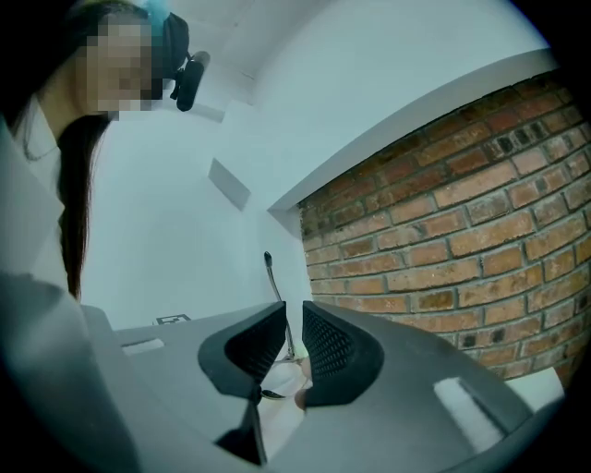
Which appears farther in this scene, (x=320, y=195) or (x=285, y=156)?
(x=320, y=195)

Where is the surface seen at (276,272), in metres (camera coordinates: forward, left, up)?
(0.517, 0.073, -0.144)

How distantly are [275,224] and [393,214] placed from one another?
425 mm

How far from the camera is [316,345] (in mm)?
86

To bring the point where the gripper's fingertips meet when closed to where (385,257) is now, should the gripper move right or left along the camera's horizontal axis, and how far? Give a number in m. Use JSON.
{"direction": "right", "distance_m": 0.256}

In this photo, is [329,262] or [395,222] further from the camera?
[329,262]

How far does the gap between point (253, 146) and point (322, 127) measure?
39.4cm

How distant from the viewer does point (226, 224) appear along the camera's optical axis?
548 millimetres

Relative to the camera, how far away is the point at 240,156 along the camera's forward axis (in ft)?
1.829

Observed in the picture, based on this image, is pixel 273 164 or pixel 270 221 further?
pixel 270 221

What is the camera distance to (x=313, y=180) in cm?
41.8

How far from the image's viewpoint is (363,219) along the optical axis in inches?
15.91

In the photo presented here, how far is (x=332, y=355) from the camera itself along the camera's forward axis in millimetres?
69

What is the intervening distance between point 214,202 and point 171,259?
285 mm

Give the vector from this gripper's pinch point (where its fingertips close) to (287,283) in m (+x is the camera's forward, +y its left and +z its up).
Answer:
(0.418, 0.025, -0.137)

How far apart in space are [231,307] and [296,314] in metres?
0.251

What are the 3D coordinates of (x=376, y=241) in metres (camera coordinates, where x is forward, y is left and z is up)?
(0.370, -0.233, -0.021)

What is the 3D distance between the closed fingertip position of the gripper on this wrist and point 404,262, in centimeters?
35.1

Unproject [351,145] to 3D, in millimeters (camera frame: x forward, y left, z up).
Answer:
(285, -131, 210)

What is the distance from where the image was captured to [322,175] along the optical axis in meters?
0.401

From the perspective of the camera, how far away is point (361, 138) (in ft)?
0.863

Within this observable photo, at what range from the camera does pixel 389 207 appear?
0.344 meters

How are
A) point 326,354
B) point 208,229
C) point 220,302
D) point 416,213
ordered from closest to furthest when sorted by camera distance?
point 326,354, point 416,213, point 220,302, point 208,229

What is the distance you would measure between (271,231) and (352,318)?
1.645 feet

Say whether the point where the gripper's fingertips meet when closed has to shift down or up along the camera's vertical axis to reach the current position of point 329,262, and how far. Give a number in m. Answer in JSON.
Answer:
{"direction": "down", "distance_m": 0.052}

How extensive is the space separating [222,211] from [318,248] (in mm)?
433

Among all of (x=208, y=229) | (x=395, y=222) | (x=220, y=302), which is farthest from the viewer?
(x=208, y=229)
